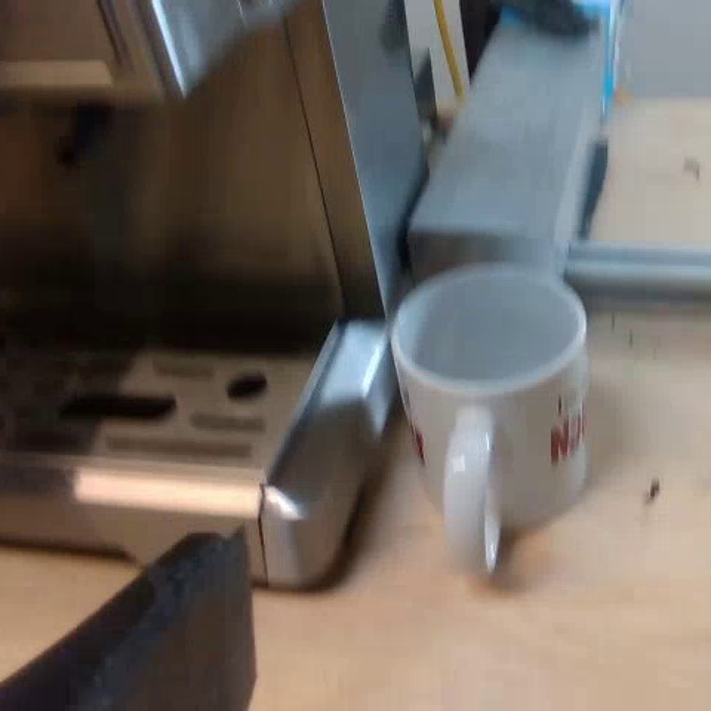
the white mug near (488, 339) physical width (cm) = 7
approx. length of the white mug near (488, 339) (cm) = 12
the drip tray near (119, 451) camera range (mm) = 388
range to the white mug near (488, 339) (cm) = 41
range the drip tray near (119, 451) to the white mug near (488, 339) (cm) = 17
